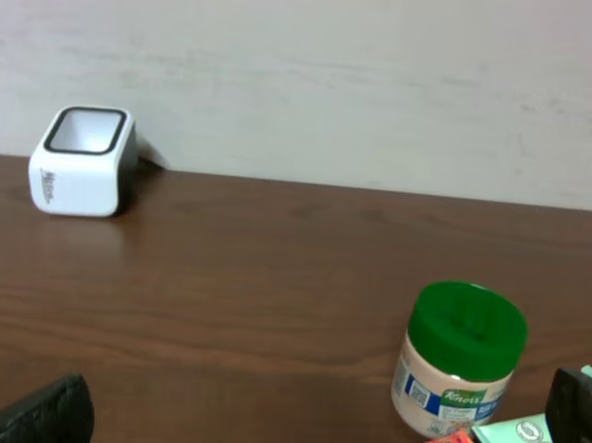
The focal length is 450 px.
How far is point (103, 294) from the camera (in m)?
0.377
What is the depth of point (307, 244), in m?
0.482
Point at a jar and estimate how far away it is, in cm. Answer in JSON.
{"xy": [469, 331], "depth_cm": 25.4}
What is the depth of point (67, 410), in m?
0.086
